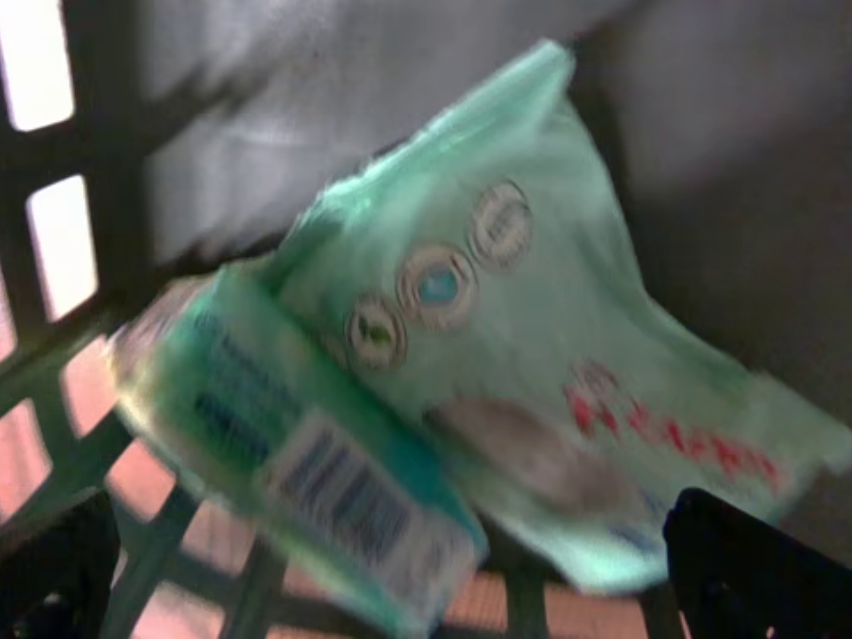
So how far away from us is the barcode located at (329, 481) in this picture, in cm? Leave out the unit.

10

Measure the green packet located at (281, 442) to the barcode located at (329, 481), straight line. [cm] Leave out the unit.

1

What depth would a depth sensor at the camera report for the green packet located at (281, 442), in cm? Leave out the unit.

9

